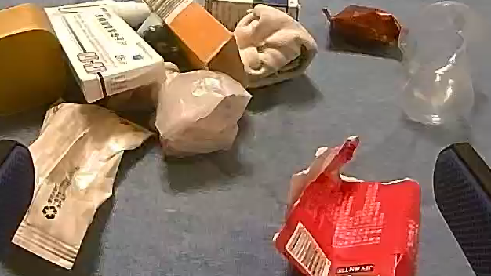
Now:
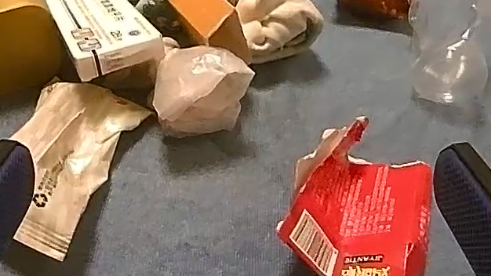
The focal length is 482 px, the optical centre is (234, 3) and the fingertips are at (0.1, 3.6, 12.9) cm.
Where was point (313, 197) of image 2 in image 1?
[306, 211]
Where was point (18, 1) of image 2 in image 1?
[25, 24]
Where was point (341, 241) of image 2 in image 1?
[334, 252]
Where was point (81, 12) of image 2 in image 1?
[86, 37]
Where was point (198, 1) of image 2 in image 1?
[197, 28]
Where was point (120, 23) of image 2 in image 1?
[123, 47]
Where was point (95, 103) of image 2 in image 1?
[99, 123]
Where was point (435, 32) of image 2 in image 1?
[424, 57]
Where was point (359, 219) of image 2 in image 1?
[350, 232]
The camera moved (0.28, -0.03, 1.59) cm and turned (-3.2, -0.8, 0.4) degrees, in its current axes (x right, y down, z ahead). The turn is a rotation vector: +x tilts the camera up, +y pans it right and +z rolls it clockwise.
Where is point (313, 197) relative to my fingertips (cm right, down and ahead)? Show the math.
In image 1: (306, 211)
Lens distortion: too large to triangulate
Estimated depth ≈ 20.0 cm
Right of the camera ≈ 3.5 cm
Down from the camera ≈ 8.6 cm
From the fingertips = (right, down, depth) - fingertips = (3.5, 8.6, 20.0) - (0.1, 3.6, 12.9) = (3.4, 5.0, 7.1) cm
If I closed now, would that point be between the fingertips? no
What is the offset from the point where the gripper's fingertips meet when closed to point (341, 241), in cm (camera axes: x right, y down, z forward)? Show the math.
In image 1: (334, 252)
Lens distortion: too large to triangulate
Estimated depth ≈ 19.9 cm
Right of the camera ≈ 4.9 cm
Down from the camera ≈ 10.9 cm
From the fingertips = (right, down, depth) - fingertips = (4.9, 10.9, 19.9) - (0.1, 3.6, 12.9) = (4.8, 7.3, 7.0) cm
If I closed now, would that point be between the fingertips? no
